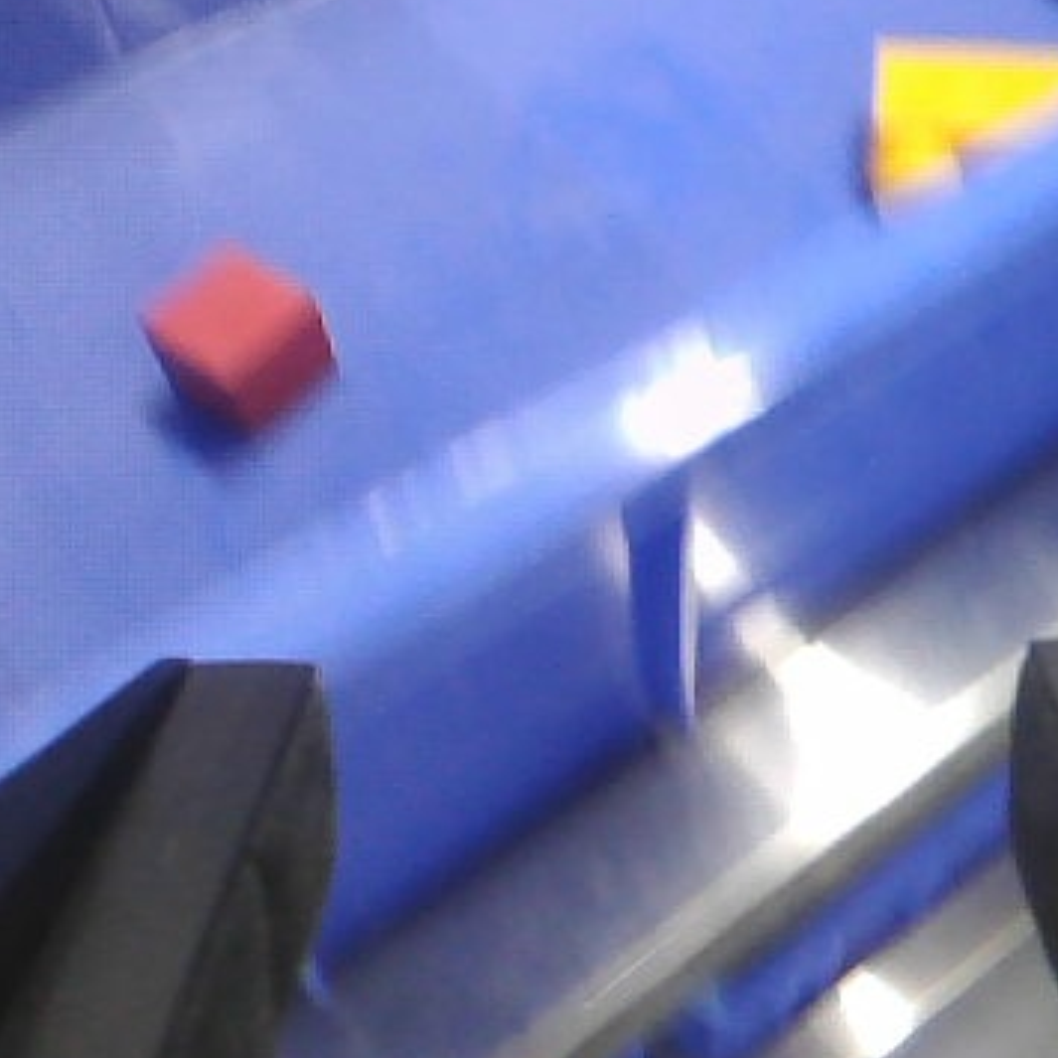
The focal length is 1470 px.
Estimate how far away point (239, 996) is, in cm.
8.8
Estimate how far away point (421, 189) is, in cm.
48.7
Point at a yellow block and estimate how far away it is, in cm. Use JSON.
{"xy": [961, 108], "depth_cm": 45.9}
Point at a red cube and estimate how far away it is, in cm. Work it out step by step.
Position in the image: (236, 338)
Endpoints: (181, 281), (299, 399)
Span in the image = √((299 − 181)² + (399 − 281)²) = 167 px
Actual span ≈ 4.7 cm
Distance = focal length × actual span / span in the image = 1470 × 4.7 / 167 = 41.4 cm
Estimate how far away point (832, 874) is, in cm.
35.9
